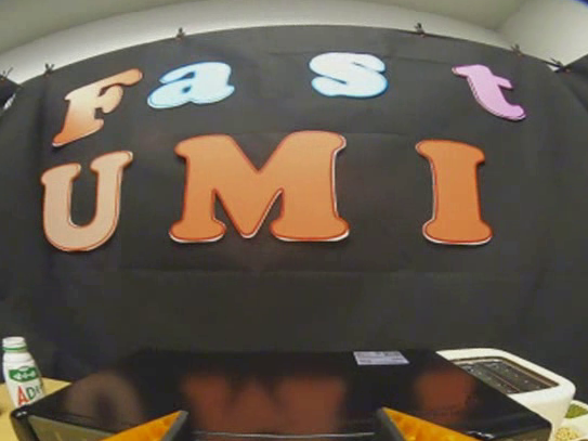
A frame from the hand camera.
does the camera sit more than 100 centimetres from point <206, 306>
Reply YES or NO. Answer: NO
